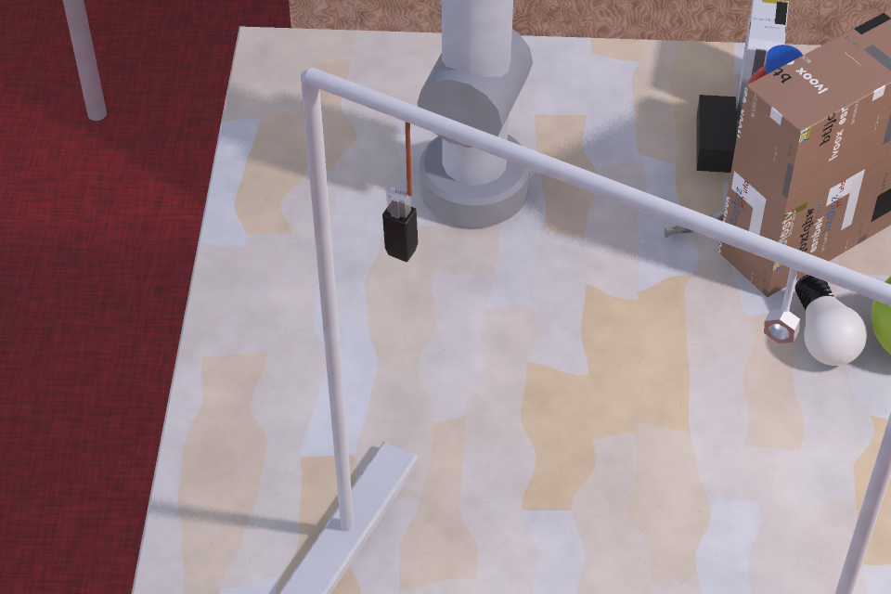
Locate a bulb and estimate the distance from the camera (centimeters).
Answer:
(830, 324), 139.8 centimeters

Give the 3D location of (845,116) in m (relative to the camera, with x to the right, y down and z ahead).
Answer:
(0.299, -0.135, 1.355)

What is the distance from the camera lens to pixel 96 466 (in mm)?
2270

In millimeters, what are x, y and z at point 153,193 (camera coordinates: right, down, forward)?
(-415, -147, 2573)

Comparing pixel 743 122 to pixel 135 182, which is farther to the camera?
pixel 135 182

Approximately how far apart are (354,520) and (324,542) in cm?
2.8

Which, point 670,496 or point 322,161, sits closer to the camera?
point 322,161

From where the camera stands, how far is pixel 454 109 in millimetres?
1432

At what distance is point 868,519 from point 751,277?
498 millimetres

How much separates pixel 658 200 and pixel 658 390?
0.519 m

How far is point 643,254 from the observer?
1506mm

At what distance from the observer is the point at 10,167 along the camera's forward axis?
260.8 cm

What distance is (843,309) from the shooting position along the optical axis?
1.406m

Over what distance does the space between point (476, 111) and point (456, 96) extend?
21mm

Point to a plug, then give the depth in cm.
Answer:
(400, 225), 101.9 cm

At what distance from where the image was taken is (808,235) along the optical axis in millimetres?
1446

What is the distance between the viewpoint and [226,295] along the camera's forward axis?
147.9 cm

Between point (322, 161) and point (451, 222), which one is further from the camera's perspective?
point (451, 222)

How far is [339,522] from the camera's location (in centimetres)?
132.3
